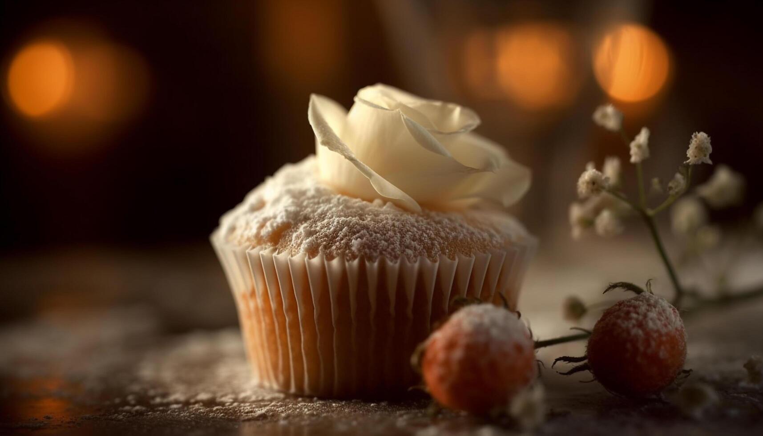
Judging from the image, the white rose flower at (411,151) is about 0.049m long.
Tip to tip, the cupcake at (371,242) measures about 0.073m.
